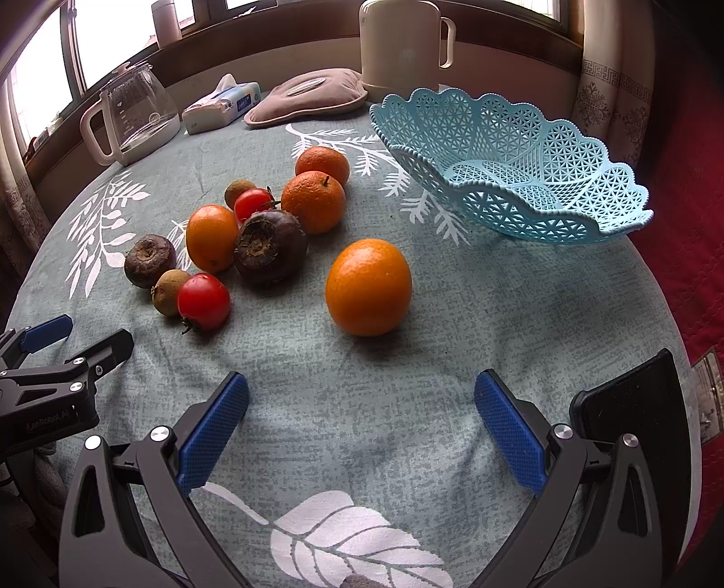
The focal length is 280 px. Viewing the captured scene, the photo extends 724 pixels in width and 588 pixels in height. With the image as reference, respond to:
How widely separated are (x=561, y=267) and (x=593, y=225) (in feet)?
0.193

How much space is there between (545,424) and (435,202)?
6.16 inches

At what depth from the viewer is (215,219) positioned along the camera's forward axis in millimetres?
142

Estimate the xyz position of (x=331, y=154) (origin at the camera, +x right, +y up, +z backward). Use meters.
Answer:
(-0.019, 0.099, -0.174)

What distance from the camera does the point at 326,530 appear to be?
75 millimetres

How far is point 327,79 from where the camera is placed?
0.305 meters

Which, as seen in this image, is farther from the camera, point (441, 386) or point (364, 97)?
point (364, 97)

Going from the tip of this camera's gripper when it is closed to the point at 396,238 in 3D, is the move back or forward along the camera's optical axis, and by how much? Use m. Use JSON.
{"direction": "forward", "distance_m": 0.032}

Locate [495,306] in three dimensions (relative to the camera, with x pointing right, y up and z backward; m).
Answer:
(0.069, -0.005, -0.129)

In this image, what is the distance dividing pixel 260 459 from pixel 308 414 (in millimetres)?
28

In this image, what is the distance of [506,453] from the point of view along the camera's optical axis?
2.86 inches

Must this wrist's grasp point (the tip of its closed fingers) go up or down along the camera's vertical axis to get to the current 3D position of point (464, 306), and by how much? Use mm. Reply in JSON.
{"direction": "up", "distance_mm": 32}

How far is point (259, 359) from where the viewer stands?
4.68 inches

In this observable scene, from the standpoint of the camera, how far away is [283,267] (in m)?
0.140

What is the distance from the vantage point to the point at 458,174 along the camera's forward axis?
0.659ft

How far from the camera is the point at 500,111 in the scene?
0.210 metres

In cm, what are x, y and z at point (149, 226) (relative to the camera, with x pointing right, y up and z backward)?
(-19.6, 6.6, -20.1)

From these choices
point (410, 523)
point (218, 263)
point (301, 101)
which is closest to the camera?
point (410, 523)

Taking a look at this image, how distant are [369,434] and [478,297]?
8.6cm

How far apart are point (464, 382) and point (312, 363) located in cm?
6.6

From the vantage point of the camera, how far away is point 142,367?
0.381 feet

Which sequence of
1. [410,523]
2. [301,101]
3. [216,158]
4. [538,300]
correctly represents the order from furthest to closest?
[301,101], [216,158], [538,300], [410,523]

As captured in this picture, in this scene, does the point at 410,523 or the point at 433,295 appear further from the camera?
the point at 433,295

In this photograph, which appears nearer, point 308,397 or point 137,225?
point 308,397

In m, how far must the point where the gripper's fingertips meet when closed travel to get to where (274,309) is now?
0.054

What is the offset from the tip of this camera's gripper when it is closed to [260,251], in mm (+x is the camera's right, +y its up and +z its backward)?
(-52, 60, -9)

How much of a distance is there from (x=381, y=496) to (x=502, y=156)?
28.3 centimetres
